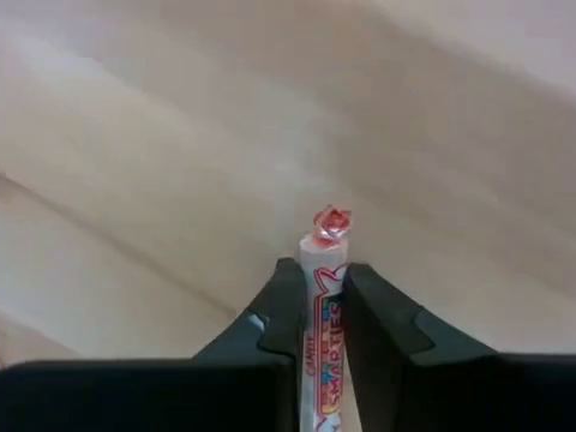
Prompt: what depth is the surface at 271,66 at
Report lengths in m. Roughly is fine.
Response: 0.10 m

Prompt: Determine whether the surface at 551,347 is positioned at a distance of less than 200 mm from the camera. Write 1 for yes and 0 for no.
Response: 1

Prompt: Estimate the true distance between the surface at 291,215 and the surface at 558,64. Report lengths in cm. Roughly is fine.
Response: 8 cm

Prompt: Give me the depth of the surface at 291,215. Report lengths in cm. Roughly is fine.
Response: 11 cm

